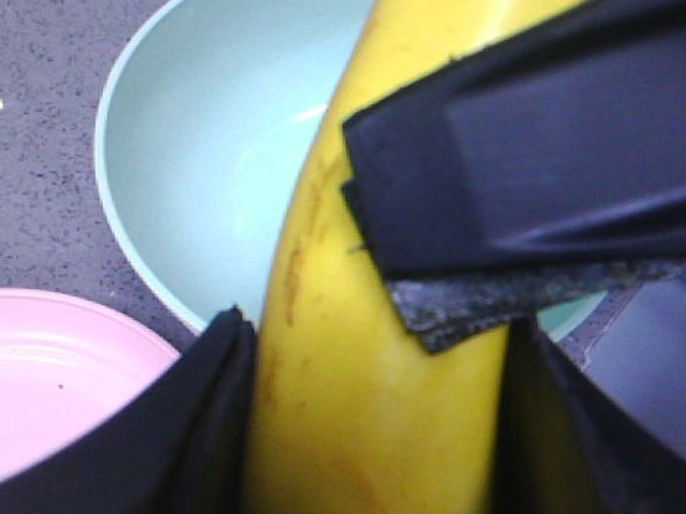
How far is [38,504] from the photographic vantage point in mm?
72

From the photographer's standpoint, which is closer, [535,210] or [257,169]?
[535,210]

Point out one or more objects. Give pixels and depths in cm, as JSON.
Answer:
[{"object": "pink plate", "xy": [19, 392], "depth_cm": 29.8}, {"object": "green bowl", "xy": [212, 141], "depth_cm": 32.3}, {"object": "banana", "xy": [359, 450], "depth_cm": 10.0}]

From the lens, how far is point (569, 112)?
0.240 ft

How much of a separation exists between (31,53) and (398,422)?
362 millimetres

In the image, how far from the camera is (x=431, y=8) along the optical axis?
10.1 cm

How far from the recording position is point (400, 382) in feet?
0.322

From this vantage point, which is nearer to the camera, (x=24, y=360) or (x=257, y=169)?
(x=24, y=360)

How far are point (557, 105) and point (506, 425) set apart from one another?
2.25 inches

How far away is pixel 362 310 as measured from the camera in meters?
0.098

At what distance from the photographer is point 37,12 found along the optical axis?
0.404 m

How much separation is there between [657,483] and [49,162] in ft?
1.112

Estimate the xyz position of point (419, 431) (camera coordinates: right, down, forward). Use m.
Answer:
(0.010, 0.024, 0.100)

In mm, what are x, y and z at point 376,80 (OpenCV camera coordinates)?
(5, -26, 103)

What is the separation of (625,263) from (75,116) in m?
0.344

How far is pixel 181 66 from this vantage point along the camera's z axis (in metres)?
0.291

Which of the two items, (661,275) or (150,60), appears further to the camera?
(150,60)

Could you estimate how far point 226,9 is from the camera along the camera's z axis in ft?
0.974
